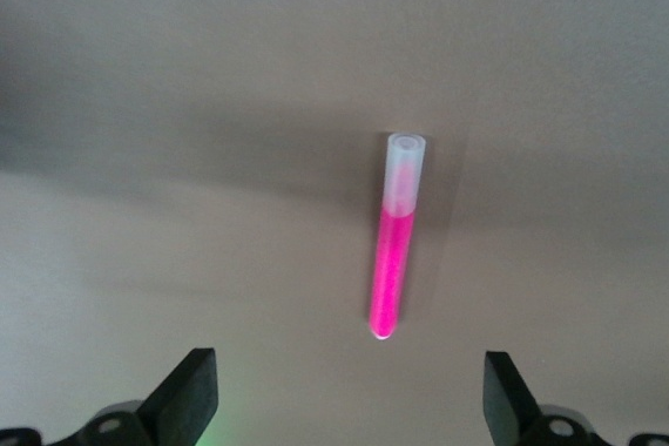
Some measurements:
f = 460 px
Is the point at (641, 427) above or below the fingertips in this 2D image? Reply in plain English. In the 2D image, the point at (641, 427) is below the fingertips.
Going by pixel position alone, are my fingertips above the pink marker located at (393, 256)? No.
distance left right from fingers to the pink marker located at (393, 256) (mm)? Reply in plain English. Relative to the jaws, the side-to-side position of the pink marker located at (393, 256) is 17 mm right.
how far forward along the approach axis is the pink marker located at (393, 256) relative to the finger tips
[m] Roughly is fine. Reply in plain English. Only counting the approach direction, the pink marker located at (393, 256) is forward of the fingertip plane by 0.06 m.
